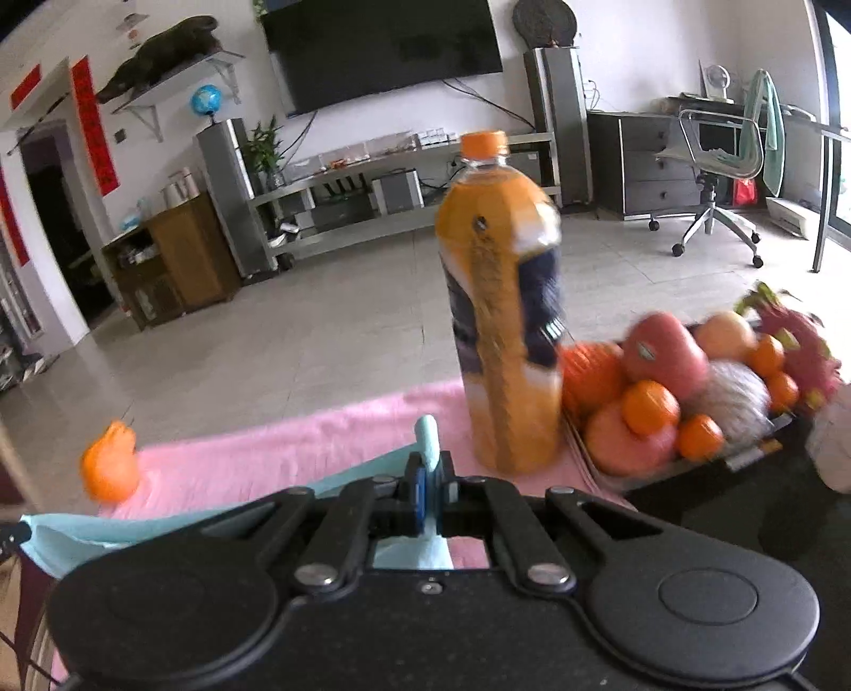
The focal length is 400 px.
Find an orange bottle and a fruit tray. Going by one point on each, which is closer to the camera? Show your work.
Orange bottle: at (500, 319), depth ≈ 24.6 cm
Fruit tray: at (651, 479), depth ≈ 27.7 cm
Depths: 24.6 < 27.7
Closer: orange bottle
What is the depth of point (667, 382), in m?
0.281
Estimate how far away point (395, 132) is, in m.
1.812
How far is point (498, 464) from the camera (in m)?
0.337
